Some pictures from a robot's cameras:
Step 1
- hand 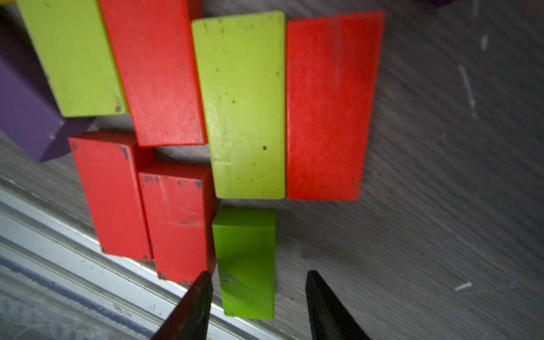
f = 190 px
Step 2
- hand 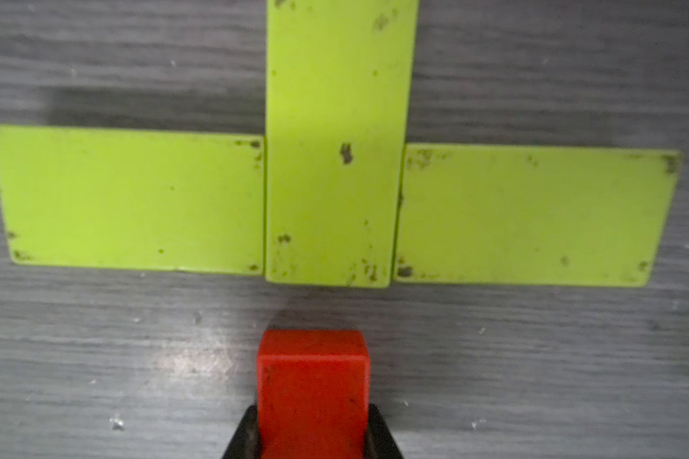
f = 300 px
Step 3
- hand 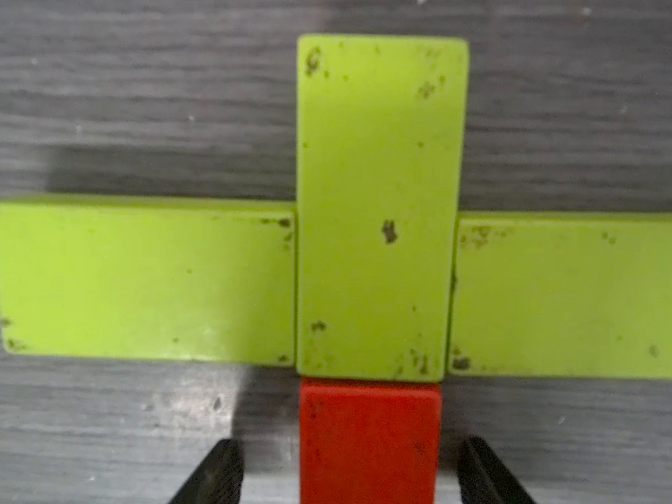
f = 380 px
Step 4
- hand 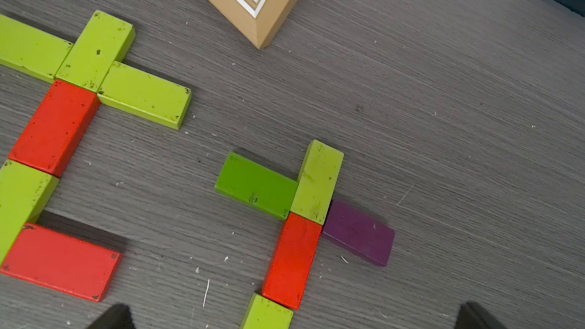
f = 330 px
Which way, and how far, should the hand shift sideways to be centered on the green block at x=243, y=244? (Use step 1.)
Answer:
Maybe 1.0 cm to the left.
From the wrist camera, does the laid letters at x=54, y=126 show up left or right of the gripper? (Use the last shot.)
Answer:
Left, I think.
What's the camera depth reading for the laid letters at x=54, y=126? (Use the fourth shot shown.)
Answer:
22.9 cm.
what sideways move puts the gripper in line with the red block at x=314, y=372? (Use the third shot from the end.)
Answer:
Something like 0.1 cm to the left.
